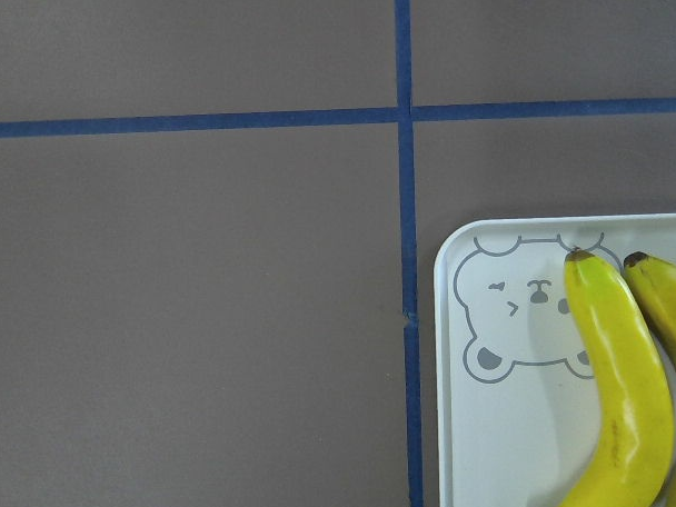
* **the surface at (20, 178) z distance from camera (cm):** 34
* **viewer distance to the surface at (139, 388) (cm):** 35
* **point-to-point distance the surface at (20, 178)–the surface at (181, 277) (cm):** 12
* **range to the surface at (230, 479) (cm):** 35
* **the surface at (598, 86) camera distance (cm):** 34
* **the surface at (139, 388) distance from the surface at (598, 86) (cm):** 36
